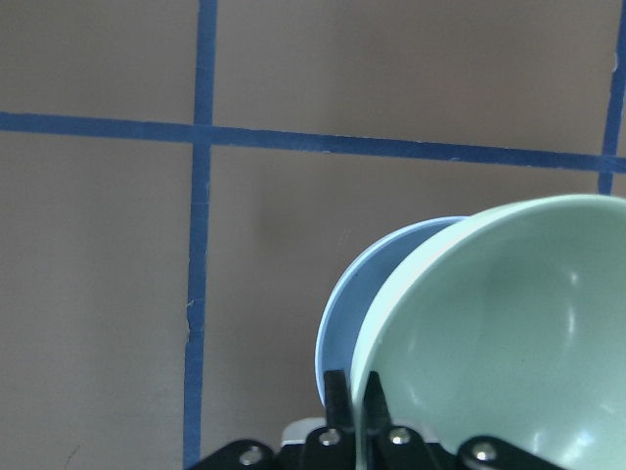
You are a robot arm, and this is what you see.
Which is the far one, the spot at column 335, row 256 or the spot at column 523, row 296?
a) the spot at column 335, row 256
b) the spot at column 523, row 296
a) the spot at column 335, row 256
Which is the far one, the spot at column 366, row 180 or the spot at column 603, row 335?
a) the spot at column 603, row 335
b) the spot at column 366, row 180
b) the spot at column 366, row 180
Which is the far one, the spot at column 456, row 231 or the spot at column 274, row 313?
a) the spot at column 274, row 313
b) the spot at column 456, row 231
a) the spot at column 274, row 313
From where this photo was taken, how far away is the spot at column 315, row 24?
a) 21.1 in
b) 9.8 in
b) 9.8 in
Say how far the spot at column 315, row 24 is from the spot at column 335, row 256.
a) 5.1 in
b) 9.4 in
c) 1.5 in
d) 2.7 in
a) 5.1 in
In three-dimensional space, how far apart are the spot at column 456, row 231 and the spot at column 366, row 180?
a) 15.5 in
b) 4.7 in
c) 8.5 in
b) 4.7 in
